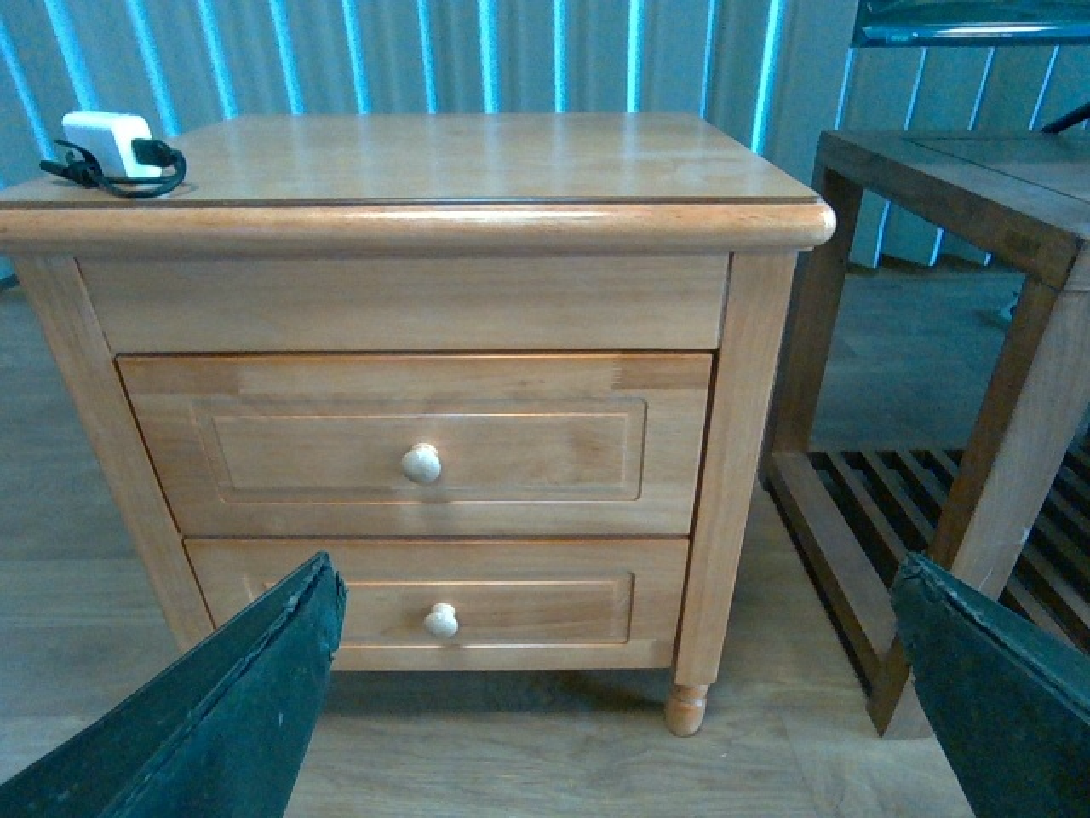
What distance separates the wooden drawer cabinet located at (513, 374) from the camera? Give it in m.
0.419
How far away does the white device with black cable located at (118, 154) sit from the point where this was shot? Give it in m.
0.359
